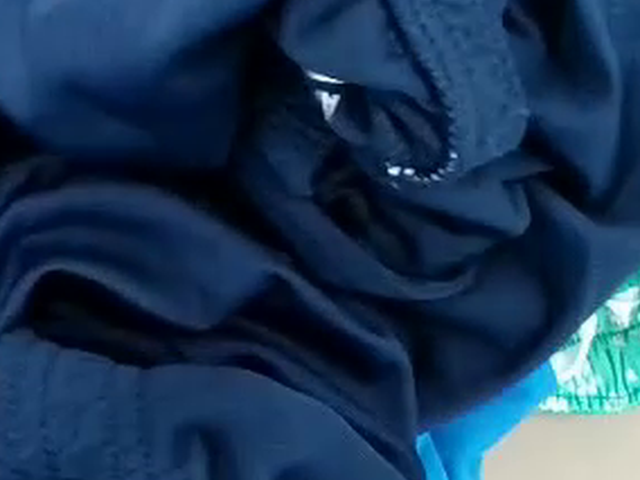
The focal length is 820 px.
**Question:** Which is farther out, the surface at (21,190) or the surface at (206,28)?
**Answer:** The surface at (21,190).

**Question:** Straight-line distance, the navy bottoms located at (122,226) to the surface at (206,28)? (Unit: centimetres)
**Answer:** 5.5 cm.

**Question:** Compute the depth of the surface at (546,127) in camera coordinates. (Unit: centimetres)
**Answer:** 17.9 cm.

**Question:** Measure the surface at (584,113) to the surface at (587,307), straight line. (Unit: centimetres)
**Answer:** 4.4 cm.

